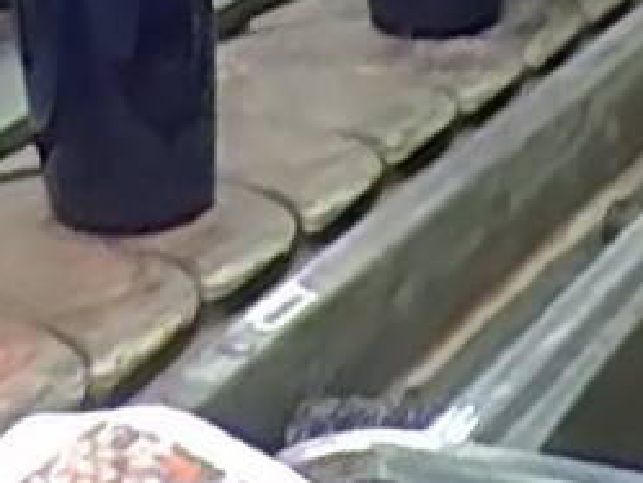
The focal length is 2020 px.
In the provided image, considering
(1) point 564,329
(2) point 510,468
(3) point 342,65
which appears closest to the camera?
(2) point 510,468

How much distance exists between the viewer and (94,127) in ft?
2.912

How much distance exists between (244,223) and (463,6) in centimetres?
31.4

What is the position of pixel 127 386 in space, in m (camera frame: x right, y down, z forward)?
(-0.071, 0.053, 0.739)

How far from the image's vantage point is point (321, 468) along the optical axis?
0.694m

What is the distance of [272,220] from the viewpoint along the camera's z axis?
88.0 cm

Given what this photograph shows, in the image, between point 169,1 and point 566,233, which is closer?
point 169,1

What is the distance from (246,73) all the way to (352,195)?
0.757 feet

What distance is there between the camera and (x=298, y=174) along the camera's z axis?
3.095 ft

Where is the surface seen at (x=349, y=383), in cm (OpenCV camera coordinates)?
(1.1, 5.7, 80.7)

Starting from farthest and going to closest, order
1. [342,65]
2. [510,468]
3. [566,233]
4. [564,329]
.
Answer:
[342,65] > [566,233] > [564,329] > [510,468]

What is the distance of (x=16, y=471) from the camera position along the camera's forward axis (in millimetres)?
669

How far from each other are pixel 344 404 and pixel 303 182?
18.2 centimetres

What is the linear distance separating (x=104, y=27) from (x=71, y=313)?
13.4cm

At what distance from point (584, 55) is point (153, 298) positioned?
36.0 centimetres

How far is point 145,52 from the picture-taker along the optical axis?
87.9 centimetres

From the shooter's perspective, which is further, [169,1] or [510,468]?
[169,1]

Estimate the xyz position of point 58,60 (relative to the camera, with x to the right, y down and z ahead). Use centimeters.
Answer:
(-11.5, -7.9, 88.0)

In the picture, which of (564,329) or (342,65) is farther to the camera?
(342,65)

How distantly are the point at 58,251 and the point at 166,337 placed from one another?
0.141m

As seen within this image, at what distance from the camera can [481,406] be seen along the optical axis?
79.1 centimetres

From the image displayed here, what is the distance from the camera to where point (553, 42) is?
1.101 meters

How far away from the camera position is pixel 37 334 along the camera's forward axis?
31.45 inches
